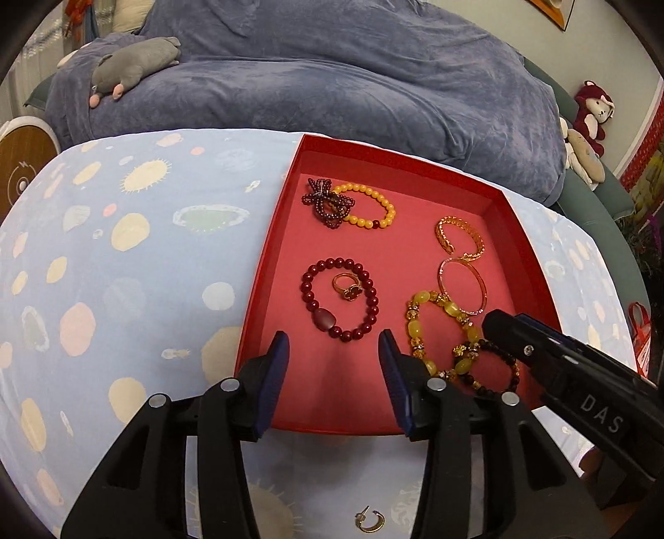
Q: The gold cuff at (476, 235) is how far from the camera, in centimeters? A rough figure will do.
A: The gold cuff at (476, 235) sits about 25 cm away.
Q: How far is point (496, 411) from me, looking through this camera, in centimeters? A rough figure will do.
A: About 6 cm.
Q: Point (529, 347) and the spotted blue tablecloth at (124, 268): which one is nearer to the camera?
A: Point (529, 347) is nearer.
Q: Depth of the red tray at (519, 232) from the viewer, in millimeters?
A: I'd estimate 217 mm.
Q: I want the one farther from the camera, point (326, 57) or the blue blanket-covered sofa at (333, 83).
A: I think point (326, 57).
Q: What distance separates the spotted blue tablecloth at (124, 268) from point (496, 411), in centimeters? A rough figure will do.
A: Somewhere around 25 cm.
